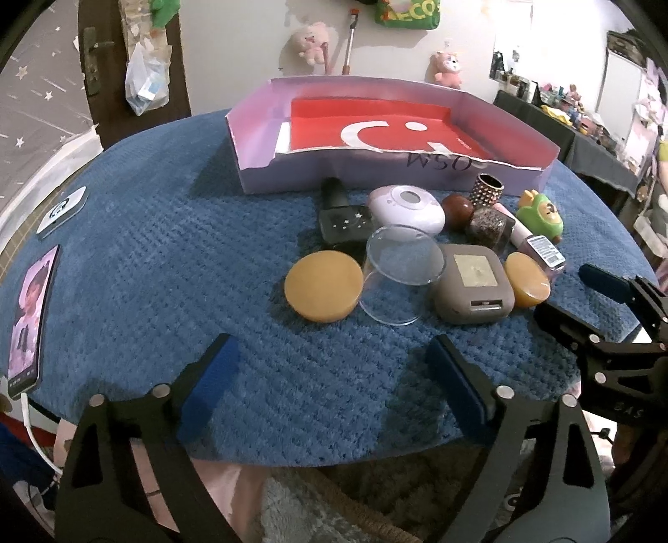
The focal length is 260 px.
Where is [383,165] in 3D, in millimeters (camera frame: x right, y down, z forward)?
(38, -75, 178)

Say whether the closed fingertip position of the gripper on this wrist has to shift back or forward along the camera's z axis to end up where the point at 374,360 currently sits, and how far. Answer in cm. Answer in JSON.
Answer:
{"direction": "back", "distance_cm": 1.9}

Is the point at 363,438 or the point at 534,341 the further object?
the point at 534,341

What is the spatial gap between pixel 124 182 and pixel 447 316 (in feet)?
1.20

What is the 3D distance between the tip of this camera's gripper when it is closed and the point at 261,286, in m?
0.05

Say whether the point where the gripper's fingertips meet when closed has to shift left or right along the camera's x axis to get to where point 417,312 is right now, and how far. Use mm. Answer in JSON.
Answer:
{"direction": "right", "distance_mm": 41}

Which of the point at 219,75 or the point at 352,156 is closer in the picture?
the point at 352,156

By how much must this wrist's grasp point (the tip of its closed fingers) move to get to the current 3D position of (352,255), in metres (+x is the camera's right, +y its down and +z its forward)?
(0.012, -0.041, 0.011)

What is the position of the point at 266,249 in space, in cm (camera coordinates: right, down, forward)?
(-4.0, -1.1, 15.6)

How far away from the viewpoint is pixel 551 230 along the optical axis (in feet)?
0.48

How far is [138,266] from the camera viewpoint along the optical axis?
5.72 inches

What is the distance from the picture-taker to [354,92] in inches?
12.31

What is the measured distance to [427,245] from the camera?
0.385 ft

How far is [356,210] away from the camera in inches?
6.03

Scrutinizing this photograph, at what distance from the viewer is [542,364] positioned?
4.00 inches

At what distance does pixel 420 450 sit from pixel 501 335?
7.6 cm

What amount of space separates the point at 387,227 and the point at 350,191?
0.08 metres

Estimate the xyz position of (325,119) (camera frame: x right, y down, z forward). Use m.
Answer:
(-0.009, -0.209, 0.323)

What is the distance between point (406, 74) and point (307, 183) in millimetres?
1382

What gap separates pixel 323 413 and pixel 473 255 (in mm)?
114

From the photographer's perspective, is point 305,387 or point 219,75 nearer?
point 305,387

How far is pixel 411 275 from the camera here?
4.12 inches

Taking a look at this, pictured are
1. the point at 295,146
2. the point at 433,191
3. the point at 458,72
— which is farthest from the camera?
the point at 458,72

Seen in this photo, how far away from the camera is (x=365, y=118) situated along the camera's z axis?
32.9cm

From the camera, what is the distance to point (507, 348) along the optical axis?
111 millimetres

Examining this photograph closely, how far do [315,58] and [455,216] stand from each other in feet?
4.05

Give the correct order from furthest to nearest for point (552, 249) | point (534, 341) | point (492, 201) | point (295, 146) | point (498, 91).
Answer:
point (498, 91) > point (295, 146) > point (492, 201) > point (552, 249) > point (534, 341)
